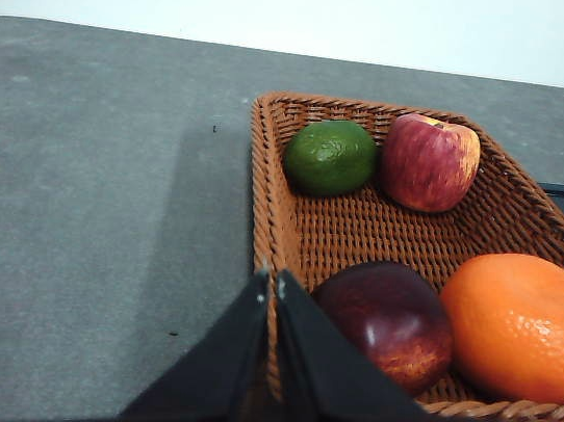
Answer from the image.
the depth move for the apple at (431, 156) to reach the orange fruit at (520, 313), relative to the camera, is closer
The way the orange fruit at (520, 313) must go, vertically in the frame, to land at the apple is up.
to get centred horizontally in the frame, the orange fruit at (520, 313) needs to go left.
